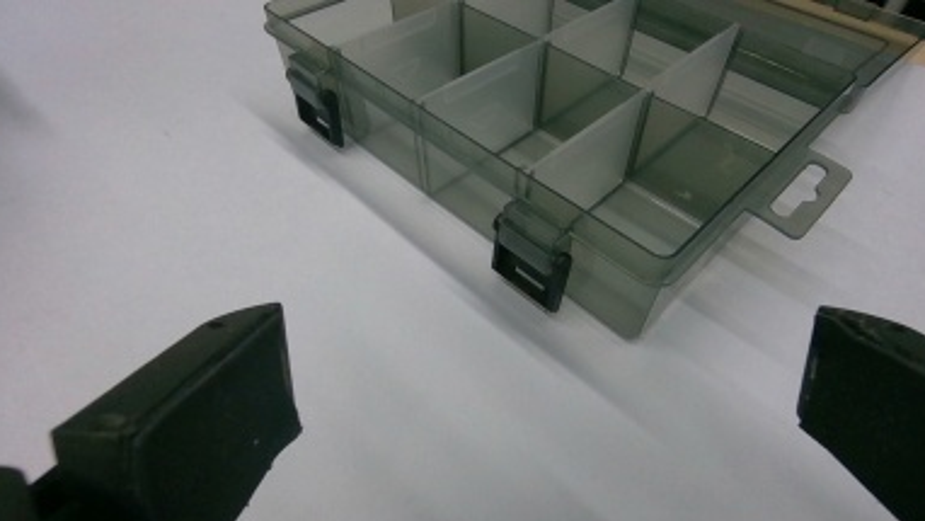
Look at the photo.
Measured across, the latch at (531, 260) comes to 2.7 cm.
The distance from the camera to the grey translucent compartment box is 17.1 cm.
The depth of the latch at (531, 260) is 15.8 cm.
